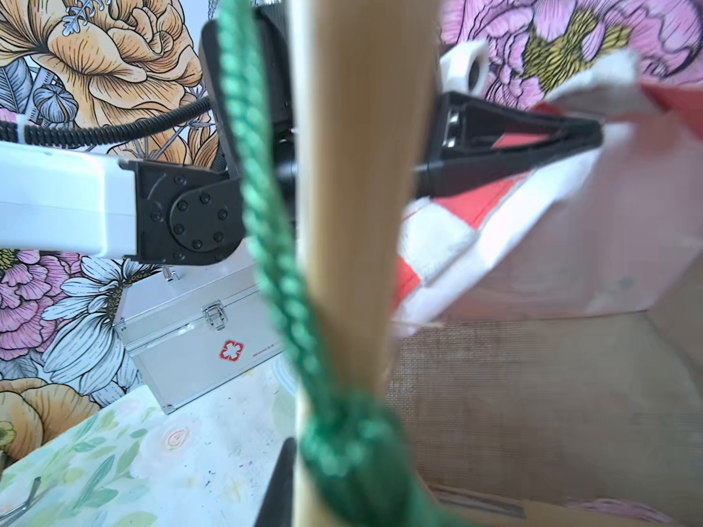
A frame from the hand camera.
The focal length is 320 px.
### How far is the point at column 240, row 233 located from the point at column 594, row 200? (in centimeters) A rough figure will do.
20

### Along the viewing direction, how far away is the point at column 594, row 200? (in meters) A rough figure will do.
0.19

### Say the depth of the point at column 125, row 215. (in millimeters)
171

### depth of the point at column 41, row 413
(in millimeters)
474

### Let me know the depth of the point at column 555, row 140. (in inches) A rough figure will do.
7

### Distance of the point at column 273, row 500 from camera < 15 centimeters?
Yes.

